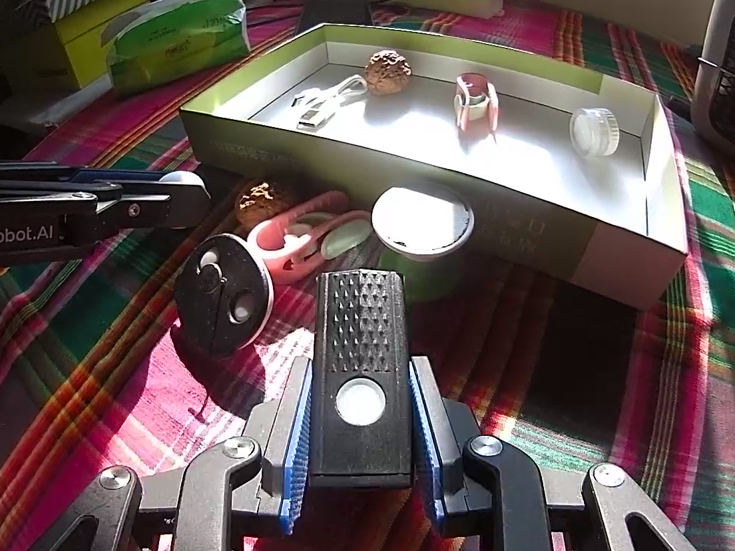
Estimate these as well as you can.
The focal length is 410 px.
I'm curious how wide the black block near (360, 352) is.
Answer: 2.7 cm
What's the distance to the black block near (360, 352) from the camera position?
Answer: 11.2 cm
